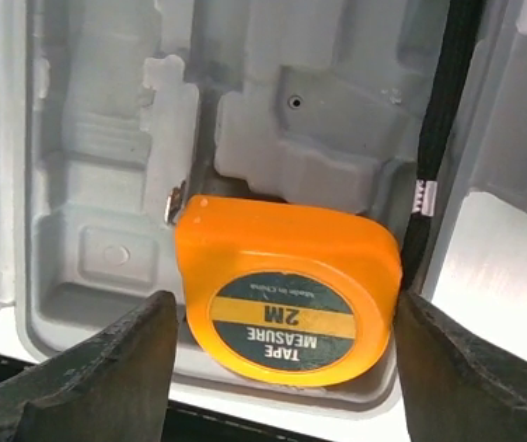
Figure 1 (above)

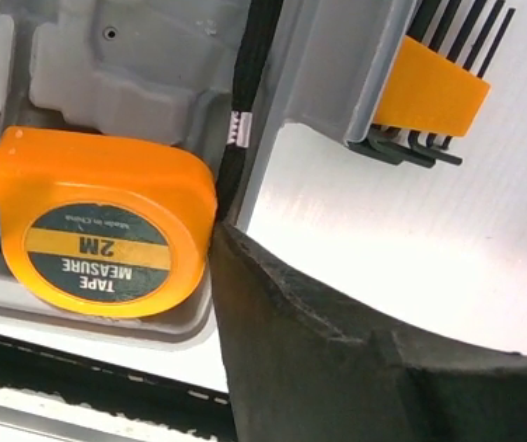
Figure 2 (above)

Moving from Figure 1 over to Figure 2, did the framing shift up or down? Down.
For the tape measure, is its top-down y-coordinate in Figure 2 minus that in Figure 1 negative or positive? Negative.
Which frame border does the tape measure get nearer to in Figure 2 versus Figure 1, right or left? Left.
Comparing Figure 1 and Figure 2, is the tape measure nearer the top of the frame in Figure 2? Yes.
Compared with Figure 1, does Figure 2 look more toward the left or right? Right.
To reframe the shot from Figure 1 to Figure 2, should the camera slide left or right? Right.
